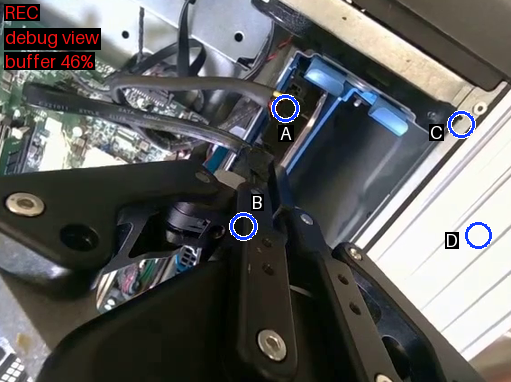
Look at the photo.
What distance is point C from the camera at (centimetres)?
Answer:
13.8
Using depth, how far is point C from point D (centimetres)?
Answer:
25.5
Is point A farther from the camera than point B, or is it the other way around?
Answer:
point A
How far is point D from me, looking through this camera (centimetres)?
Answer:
34.4
